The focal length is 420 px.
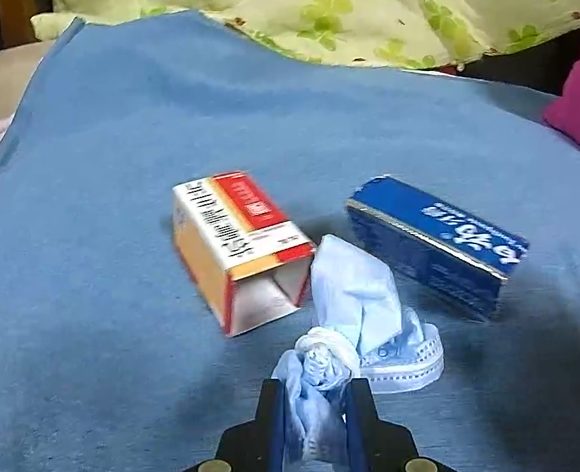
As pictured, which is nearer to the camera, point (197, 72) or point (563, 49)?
point (197, 72)

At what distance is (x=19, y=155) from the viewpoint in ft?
1.230

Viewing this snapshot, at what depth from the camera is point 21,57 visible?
1.742 feet

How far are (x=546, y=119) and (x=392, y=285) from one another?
54.2 centimetres

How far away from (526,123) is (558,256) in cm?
30.2

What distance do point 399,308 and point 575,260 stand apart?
213 millimetres

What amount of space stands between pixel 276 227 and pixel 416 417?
0.385 feet

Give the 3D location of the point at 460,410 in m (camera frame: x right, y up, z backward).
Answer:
(0.080, -0.081, -0.172)

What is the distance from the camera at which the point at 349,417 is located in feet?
0.324

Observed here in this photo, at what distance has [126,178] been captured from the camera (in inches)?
12.89

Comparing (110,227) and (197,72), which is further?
(197,72)

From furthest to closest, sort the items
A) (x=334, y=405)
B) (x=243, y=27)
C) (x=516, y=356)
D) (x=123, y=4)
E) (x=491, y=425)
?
(x=123, y=4)
(x=243, y=27)
(x=516, y=356)
(x=491, y=425)
(x=334, y=405)

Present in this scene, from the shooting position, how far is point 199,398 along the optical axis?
180 millimetres

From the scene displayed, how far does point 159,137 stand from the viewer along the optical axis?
1.257 ft

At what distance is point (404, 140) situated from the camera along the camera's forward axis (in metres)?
0.382

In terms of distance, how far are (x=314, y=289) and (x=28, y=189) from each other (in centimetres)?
31.3

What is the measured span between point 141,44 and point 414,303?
1.482ft

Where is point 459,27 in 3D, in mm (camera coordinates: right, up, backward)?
(334, 436, -721)

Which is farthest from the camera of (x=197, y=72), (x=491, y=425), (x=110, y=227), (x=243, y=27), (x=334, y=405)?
(x=243, y=27)

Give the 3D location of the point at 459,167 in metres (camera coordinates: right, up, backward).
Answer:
(0.150, 0.064, -0.347)

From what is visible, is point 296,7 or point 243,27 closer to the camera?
point 243,27

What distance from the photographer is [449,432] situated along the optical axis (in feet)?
0.536

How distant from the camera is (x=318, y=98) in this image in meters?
0.448
